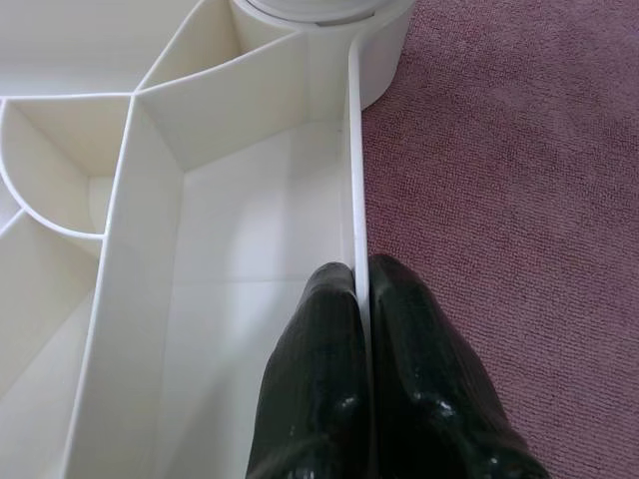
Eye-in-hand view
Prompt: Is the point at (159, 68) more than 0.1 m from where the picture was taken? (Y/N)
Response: Y

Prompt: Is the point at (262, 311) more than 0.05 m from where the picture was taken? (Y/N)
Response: Y

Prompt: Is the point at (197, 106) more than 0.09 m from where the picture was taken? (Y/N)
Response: Y

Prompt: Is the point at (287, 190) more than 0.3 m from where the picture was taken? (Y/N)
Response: N

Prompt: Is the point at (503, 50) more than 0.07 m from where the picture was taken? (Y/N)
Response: Y

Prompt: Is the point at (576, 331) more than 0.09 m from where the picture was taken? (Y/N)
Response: Y

